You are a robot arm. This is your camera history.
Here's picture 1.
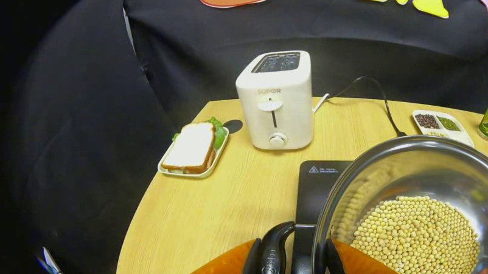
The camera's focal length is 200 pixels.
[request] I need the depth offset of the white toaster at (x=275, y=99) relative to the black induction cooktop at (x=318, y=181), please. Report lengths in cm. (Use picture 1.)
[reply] My estimate is 5 cm.
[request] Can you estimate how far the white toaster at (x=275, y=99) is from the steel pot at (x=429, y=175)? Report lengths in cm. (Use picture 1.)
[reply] They're about 24 cm apart.
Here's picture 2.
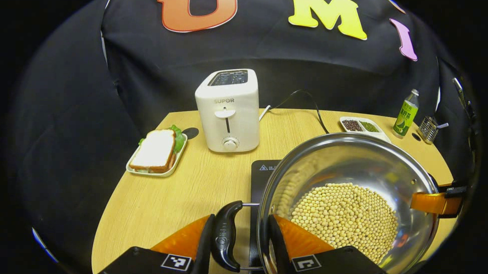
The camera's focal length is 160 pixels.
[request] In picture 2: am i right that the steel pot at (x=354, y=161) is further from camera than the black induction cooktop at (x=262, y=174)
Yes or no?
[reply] no
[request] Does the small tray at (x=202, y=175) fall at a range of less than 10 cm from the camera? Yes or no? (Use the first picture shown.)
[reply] no
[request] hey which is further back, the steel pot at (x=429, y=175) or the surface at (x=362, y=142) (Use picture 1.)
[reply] That would be the surface at (x=362, y=142).
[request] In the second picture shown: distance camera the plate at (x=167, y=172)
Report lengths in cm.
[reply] Depth: 29 cm.
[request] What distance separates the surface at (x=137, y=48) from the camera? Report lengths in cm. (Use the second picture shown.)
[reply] I'd estimate 39 cm.
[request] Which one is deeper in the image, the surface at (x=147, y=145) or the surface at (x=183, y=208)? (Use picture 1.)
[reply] Looks like the surface at (x=147, y=145).
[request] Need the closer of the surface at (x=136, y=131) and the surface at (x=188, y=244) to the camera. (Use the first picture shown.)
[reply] The surface at (x=188, y=244), I think.
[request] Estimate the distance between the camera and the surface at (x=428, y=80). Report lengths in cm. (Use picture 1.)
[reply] Maybe 38 cm.
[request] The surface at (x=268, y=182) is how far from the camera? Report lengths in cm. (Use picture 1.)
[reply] Approximately 30 cm.
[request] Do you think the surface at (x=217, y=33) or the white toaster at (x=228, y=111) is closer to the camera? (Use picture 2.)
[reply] It looks like the white toaster at (x=228, y=111) is nearer.
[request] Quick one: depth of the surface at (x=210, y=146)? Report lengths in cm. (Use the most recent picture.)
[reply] The camera is 34 cm from the surface at (x=210, y=146).
